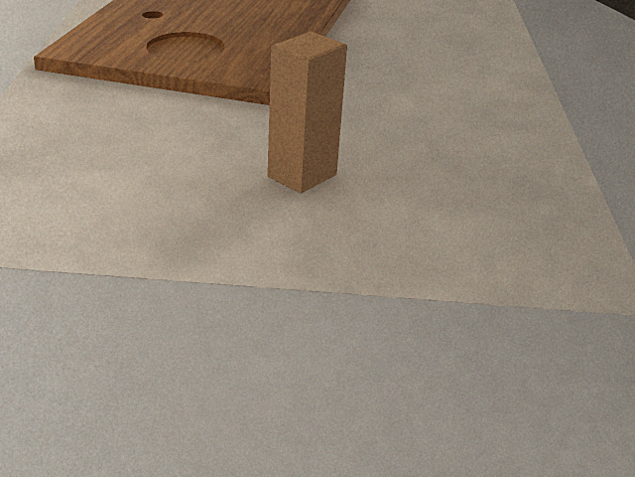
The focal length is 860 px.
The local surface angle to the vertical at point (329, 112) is 0 degrees.
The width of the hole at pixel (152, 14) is 1.5 cm.
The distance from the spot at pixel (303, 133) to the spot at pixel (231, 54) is 16.0 cm.
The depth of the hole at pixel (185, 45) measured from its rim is 0.3 cm.
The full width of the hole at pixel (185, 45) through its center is 5.0 cm.
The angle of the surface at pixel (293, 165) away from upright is 0 degrees.
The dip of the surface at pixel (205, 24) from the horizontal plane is 0 degrees.
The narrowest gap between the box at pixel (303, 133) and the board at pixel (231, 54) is 6.5 cm.
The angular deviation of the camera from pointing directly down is 56 degrees.
